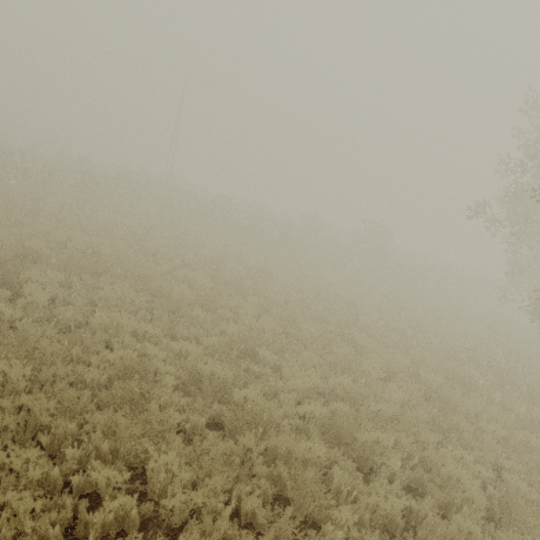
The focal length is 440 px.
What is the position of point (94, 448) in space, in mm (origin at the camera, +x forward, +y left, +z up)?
(5264, 2119, -2180)

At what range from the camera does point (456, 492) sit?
6.52 metres

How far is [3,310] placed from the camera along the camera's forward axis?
7676 mm

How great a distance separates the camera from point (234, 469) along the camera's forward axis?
5624 millimetres

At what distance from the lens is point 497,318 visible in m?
26.3

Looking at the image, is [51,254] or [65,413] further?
[51,254]

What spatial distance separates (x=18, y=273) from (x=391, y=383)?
8.68 m

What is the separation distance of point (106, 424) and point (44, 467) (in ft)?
3.17

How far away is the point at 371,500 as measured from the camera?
17.9 feet

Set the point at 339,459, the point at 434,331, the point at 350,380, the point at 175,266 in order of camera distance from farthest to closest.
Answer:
the point at 434,331, the point at 175,266, the point at 350,380, the point at 339,459

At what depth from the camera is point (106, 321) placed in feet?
28.1

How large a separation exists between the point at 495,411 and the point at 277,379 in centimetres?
514

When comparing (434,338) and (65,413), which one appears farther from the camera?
(434,338)

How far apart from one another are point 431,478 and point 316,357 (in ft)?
13.3

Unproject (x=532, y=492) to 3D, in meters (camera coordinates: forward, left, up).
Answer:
(6.61, -4.19, -3.56)

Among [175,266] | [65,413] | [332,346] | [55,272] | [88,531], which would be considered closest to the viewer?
[88,531]

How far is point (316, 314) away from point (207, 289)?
355 centimetres

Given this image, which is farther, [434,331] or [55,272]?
[434,331]

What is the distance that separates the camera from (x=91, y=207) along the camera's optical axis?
2091 centimetres

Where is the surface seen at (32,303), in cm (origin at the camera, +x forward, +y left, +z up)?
(887, 468, -71)

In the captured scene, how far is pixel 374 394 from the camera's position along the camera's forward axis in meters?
9.57
